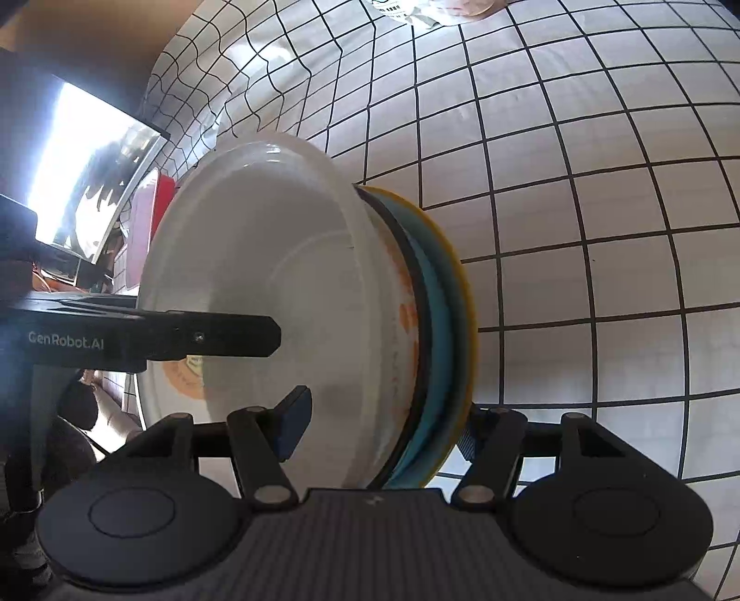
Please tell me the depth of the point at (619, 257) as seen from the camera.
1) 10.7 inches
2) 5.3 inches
2
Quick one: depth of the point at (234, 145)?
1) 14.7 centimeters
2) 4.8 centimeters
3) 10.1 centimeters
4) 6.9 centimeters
3
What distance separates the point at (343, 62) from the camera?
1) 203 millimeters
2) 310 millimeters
2
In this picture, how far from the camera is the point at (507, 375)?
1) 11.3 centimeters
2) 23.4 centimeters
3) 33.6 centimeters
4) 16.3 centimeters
4
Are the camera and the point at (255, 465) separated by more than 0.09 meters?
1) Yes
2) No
2
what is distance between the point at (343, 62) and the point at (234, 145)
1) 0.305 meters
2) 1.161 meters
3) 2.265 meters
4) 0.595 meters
1
